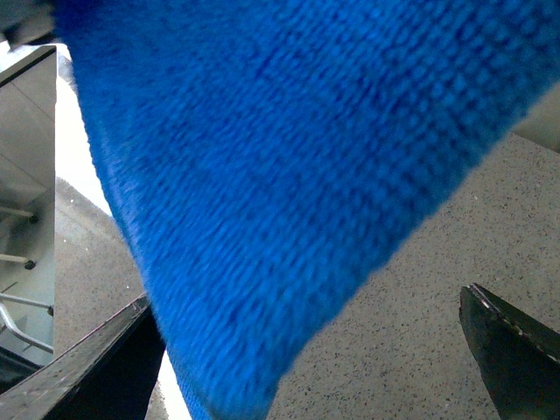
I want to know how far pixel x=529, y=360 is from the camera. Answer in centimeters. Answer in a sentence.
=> The range from the camera to pixel x=529, y=360 is 7 centimeters.
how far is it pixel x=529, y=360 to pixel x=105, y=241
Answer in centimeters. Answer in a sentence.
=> The straight-line distance between pixel x=529, y=360 and pixel x=105, y=241 is 65 centimeters.
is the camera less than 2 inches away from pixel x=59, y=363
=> no
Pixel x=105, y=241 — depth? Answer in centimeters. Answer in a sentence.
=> The range from the camera to pixel x=105, y=241 is 61 centimeters.
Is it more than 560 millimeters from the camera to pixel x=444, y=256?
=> no
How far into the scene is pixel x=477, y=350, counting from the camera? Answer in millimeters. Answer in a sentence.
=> The distance from the camera to pixel x=477, y=350 is 91 millimeters.
